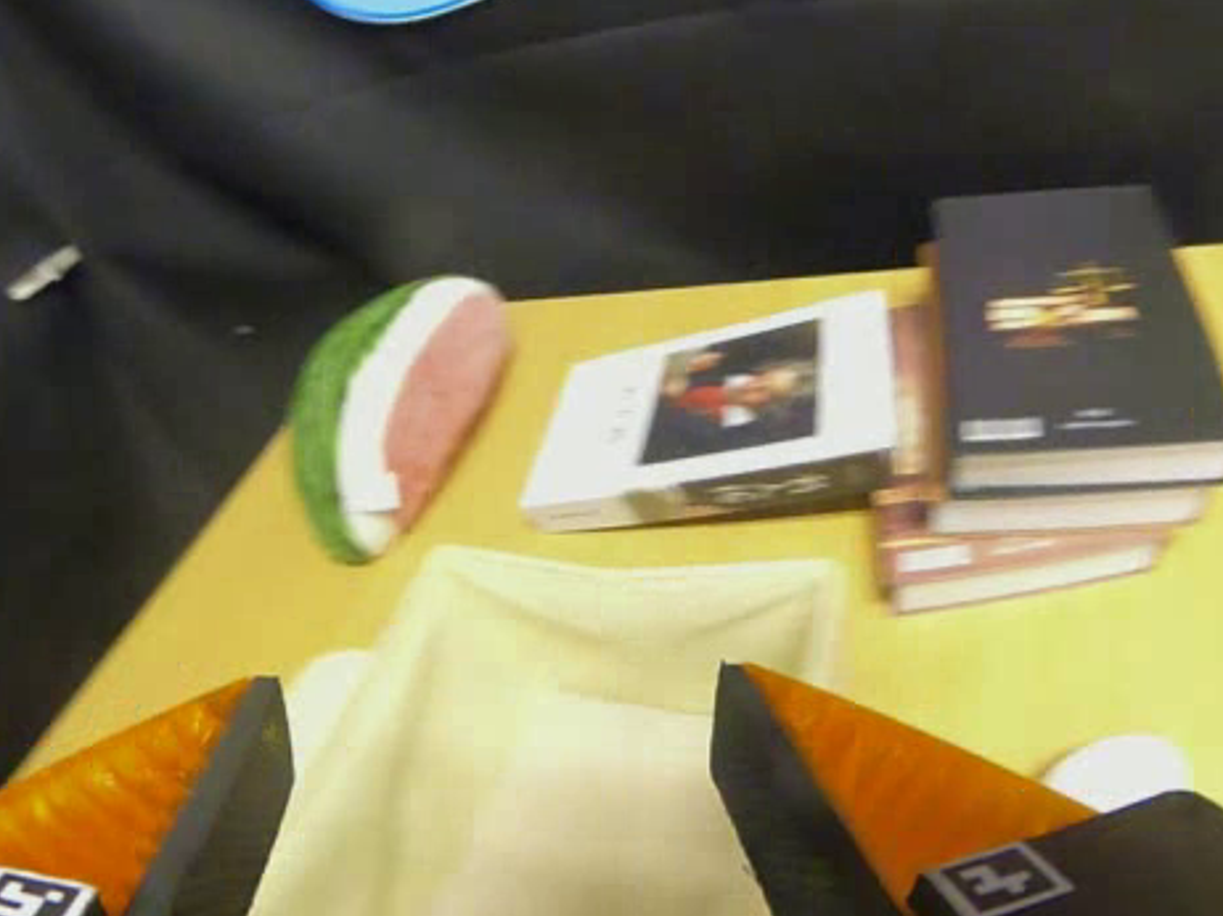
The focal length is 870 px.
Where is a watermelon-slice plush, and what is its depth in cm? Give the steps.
Location: (398, 385)
Edge pixels: (308, 362), (460, 448)
Apparent span = √((460 − 308)² + (448 − 362)²) = 175 px
Real span ≈ 14.3 cm
Distance from the camera = focal length × real span ÷ apparent span = 870 × 14.3 ÷ 175 = 71.1 cm
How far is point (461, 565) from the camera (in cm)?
41.6
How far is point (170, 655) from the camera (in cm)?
64.5
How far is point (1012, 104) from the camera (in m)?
0.655
